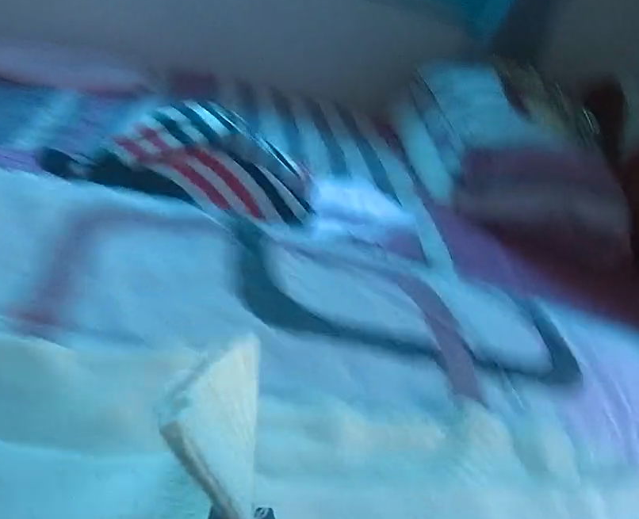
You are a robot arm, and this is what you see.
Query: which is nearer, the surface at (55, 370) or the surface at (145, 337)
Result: the surface at (55, 370)
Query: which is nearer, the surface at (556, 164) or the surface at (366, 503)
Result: the surface at (366, 503)
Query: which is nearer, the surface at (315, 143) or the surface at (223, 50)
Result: the surface at (315, 143)
